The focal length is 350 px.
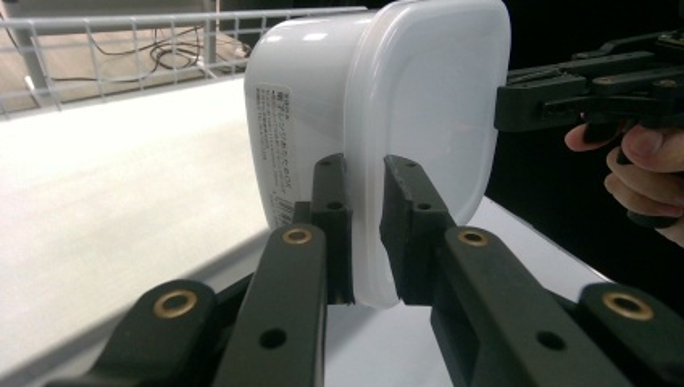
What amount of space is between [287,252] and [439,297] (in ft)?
0.126

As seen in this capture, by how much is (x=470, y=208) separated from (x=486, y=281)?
0.616ft

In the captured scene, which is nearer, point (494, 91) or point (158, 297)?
point (158, 297)

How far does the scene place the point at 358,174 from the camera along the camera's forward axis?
124 mm

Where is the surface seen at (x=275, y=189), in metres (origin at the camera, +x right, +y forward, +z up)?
(-0.035, 0.186, 0.002)

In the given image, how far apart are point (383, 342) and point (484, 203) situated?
331mm

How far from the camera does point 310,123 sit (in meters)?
0.154

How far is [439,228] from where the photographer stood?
85 mm

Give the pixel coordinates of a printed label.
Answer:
(278, 152)

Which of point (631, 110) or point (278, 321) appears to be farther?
point (631, 110)

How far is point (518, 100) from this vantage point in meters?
0.175

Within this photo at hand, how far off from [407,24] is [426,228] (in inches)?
2.97

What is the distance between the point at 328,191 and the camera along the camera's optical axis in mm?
95

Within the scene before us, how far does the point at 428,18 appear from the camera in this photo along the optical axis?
0.427 ft

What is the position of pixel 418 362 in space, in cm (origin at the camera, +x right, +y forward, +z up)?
(8.3, 36.7, -17.9)

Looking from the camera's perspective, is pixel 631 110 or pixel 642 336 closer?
pixel 642 336

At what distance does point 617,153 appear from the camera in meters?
0.211

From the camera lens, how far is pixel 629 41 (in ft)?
0.666
